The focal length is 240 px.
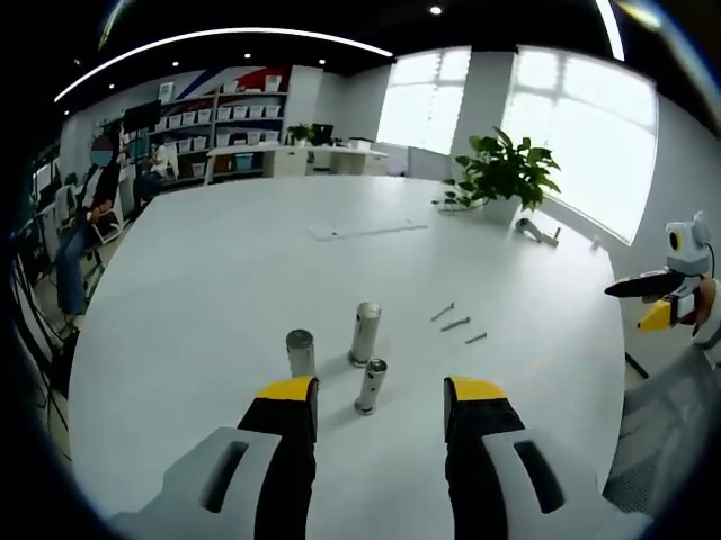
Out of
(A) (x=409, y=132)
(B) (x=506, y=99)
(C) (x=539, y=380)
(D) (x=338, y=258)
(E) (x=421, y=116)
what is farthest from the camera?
(A) (x=409, y=132)

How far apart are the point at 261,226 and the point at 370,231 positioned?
0.226m

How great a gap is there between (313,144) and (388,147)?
4.353 feet

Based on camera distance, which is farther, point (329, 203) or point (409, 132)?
point (409, 132)

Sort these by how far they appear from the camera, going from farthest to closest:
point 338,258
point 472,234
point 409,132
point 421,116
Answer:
point 409,132, point 421,116, point 472,234, point 338,258

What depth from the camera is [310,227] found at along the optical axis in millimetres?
463

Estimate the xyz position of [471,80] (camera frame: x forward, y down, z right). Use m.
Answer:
(2.083, -2.460, 1.190)

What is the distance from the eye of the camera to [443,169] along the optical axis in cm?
163.9

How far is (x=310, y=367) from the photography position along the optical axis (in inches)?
6.47

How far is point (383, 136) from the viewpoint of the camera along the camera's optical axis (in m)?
3.870

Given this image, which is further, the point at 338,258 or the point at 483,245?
the point at 483,245

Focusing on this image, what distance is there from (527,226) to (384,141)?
12.729 feet

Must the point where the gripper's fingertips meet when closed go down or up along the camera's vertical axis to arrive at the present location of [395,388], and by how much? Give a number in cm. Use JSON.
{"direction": "down", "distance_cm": 4.5}

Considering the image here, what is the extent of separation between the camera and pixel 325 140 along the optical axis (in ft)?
10.538

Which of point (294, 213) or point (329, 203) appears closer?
point (294, 213)

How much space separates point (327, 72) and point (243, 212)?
19.244 ft

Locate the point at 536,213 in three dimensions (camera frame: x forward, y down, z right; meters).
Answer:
(1.423, -0.456, 1.166)

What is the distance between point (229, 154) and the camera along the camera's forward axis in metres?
3.643

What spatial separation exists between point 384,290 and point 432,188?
0.951m

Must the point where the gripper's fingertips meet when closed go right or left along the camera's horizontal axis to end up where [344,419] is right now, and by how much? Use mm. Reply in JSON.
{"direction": "left", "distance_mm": 30}

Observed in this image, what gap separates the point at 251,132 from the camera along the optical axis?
3720 mm

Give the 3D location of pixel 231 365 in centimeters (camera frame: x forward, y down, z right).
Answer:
(18.4, 8.4, -13.7)

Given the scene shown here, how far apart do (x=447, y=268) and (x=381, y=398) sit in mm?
284

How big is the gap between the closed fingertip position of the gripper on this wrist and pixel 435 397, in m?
0.110

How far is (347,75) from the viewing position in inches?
167.78

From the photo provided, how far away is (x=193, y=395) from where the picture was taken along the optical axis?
0.143m

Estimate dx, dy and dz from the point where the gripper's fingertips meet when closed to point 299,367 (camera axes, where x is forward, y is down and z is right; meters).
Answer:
(0.042, 0.008, -0.060)
